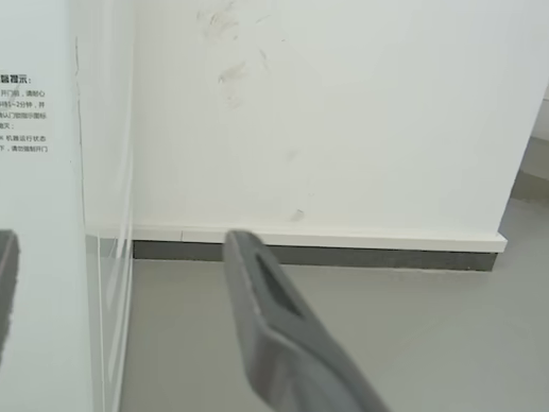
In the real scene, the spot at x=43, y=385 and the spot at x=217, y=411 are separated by 15.8 inches, point to point.
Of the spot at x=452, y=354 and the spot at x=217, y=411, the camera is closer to the spot at x=217, y=411.
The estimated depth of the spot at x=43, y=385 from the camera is 14.9 inches.
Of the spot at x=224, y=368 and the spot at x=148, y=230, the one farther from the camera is the spot at x=148, y=230.
